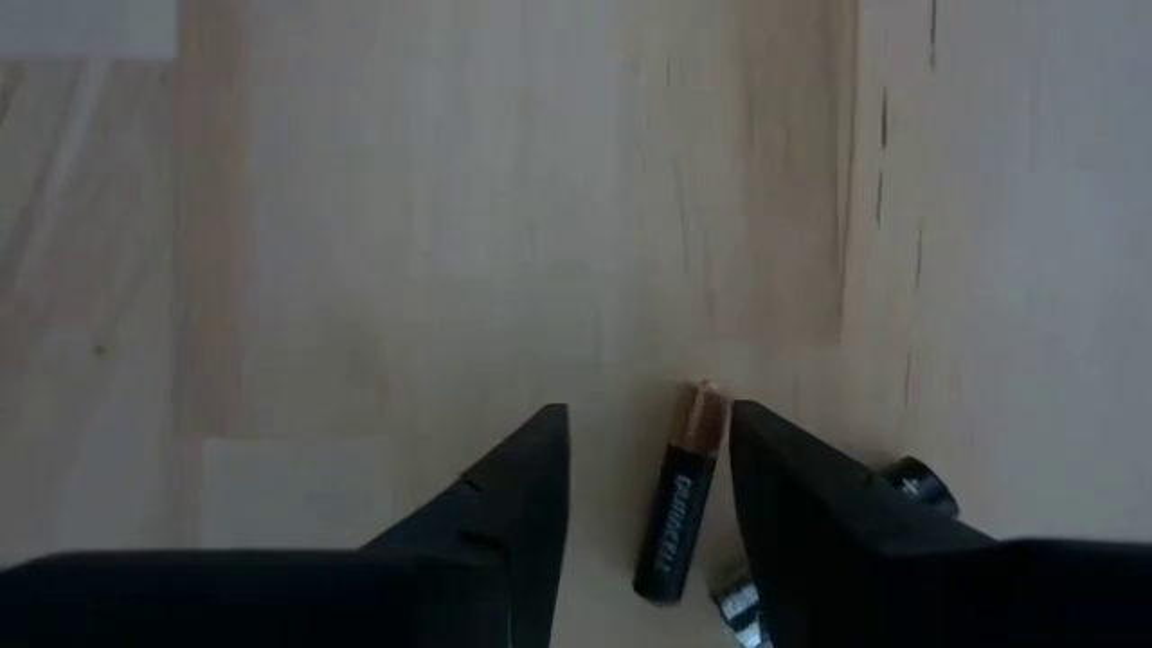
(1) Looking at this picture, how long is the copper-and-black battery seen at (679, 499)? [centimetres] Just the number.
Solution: 4.5
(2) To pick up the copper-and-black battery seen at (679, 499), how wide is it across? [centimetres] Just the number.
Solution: 1.0
